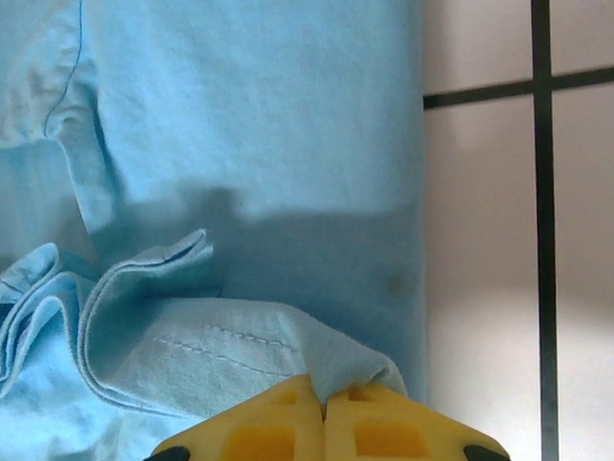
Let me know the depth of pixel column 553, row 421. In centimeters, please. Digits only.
11.0
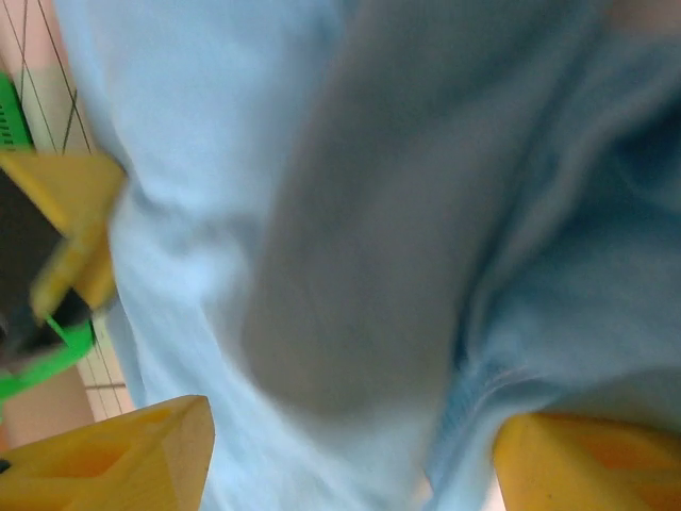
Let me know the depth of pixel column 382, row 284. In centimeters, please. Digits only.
8.3
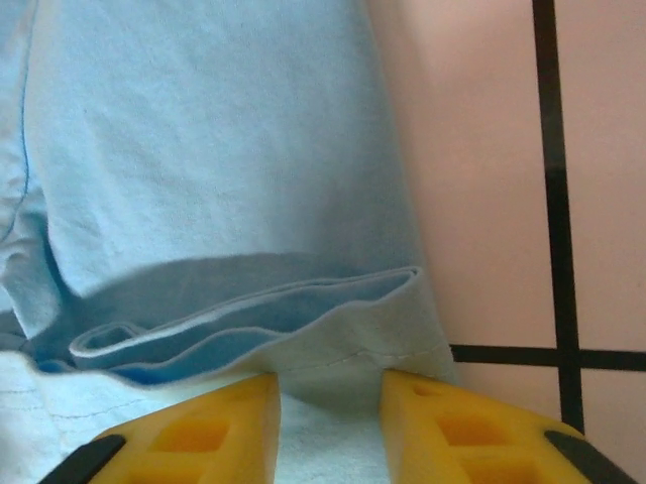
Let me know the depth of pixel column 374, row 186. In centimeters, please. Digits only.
9.3
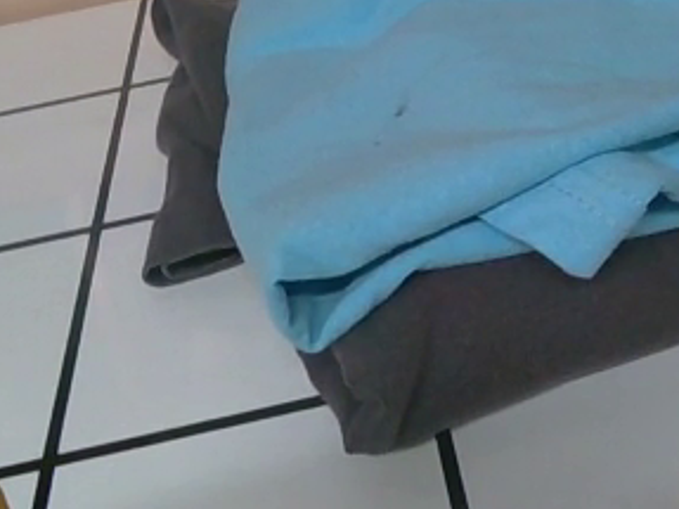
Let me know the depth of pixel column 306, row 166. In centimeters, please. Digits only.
24.3
